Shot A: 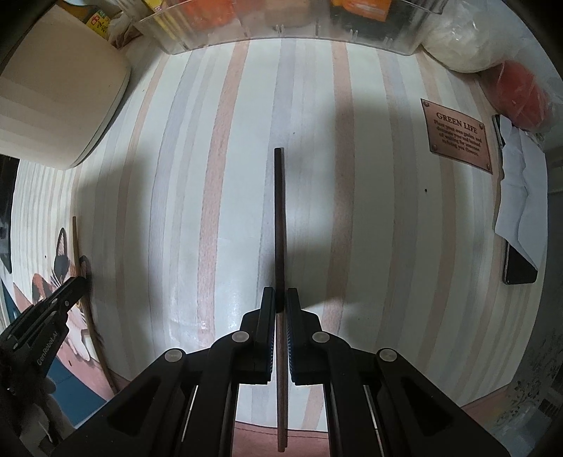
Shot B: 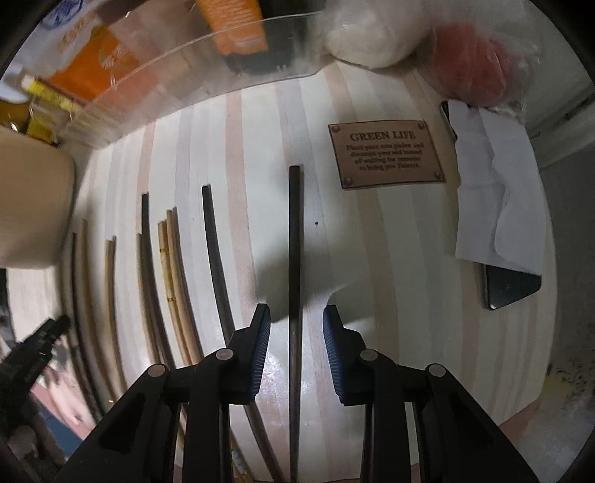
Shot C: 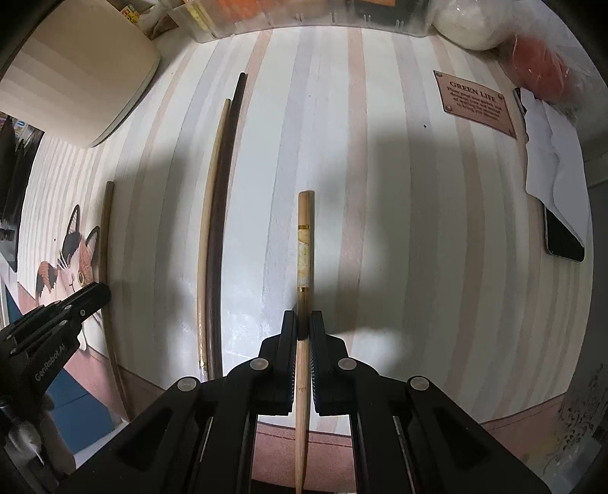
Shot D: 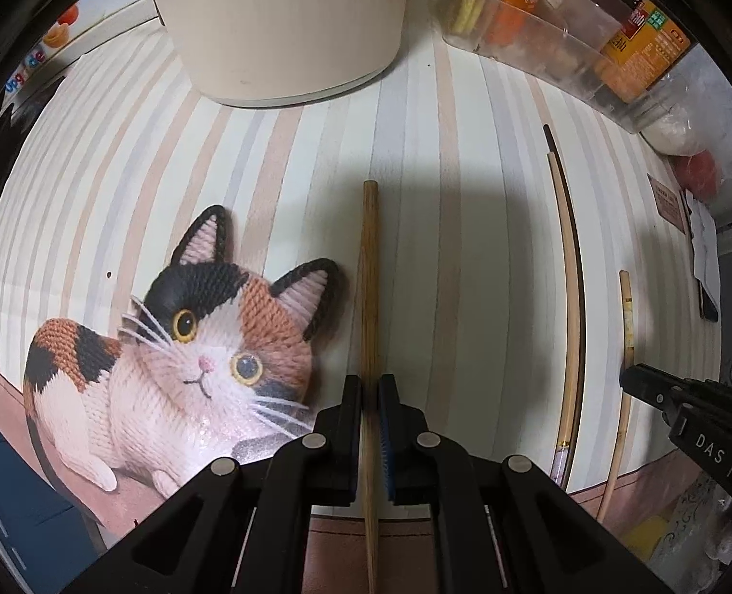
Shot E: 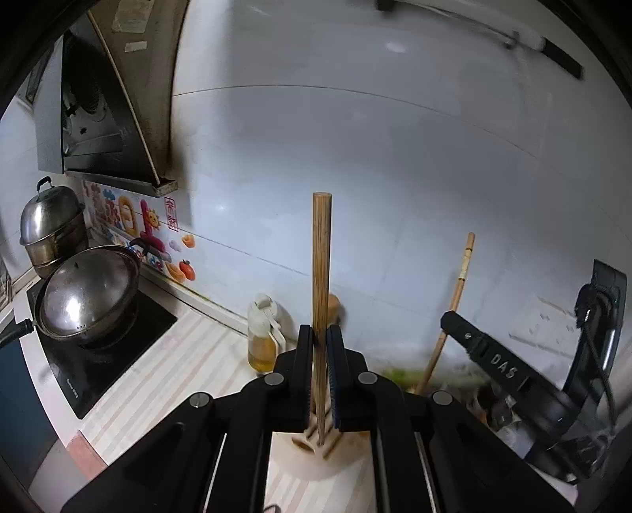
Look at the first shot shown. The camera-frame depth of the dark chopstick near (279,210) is thirteen centimetres.
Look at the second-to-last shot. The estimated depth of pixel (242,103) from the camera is fifteen centimetres.
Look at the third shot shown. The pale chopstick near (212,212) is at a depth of fourteen centimetres.
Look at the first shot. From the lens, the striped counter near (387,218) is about thirteen centimetres away.
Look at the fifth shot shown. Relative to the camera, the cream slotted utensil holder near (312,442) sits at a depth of twenty-two centimetres.
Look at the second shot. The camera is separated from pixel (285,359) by twelve centimetres.
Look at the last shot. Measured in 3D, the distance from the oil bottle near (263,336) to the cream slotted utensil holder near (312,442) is twenty-three centimetres.
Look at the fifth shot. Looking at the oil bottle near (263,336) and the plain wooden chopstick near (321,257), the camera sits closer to the plain wooden chopstick.
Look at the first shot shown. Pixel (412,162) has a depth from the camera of twelve centimetres.
